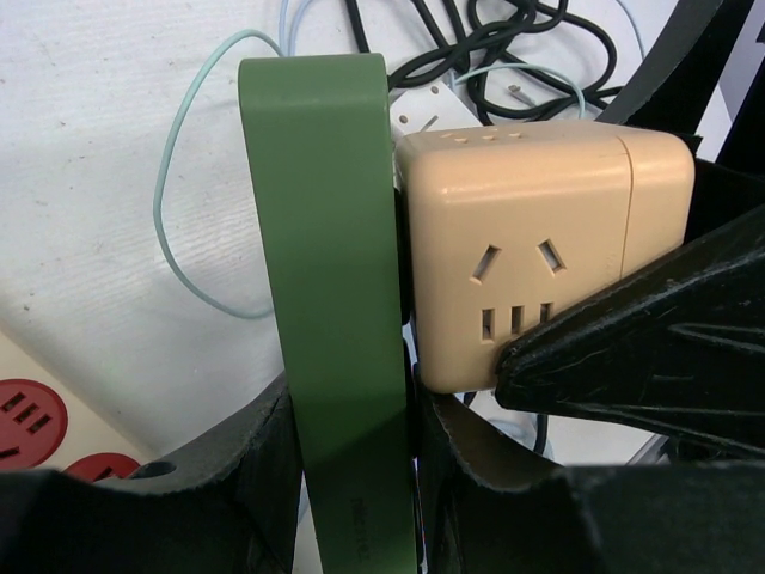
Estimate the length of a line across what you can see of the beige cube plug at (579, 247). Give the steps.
Physical span ≈ 5.6 cm
Edge pixels: (413, 266), (682, 236)
Apparent span = √((682 − 413)² + (266 − 236)²) = 271 px
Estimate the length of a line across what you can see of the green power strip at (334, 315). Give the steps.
Physical span ≈ 2.7 cm
Edge pixels: (276, 320), (399, 310)
Apparent span = √((399 − 276)² + (320 − 310)²) = 123 px
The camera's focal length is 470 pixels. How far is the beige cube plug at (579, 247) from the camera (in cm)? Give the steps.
Distance = focal length × physical span ÷ apparent span = 470 × 5.6 ÷ 271 = 9.7 cm
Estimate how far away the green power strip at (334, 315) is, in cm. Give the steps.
Distance = focal length × physical span ÷ apparent span = 470 × 2.7 ÷ 123 = 10.3 cm
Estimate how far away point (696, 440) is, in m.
0.101
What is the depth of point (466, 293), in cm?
9.7
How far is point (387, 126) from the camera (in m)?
0.090
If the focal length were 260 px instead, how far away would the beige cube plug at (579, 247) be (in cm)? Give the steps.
Distance = focal length × physical span ÷ apparent span = 260 × 5.6 ÷ 271 = 5.4 cm
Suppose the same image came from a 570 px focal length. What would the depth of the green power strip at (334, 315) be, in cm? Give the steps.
Distance = focal length × physical span ÷ apparent span = 570 × 2.7 ÷ 123 = 12.5 cm
